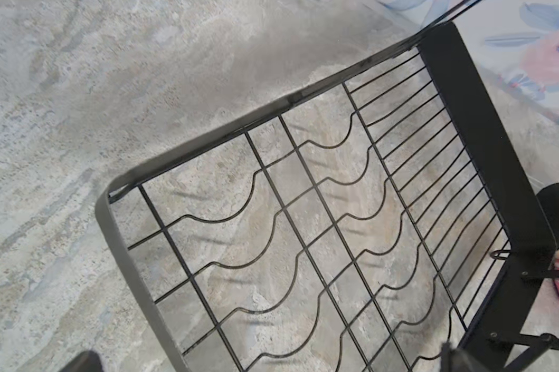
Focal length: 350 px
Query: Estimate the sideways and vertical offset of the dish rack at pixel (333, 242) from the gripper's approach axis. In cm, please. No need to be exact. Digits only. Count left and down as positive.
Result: (-5, 12)
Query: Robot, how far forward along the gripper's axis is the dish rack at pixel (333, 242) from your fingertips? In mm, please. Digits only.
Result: 195
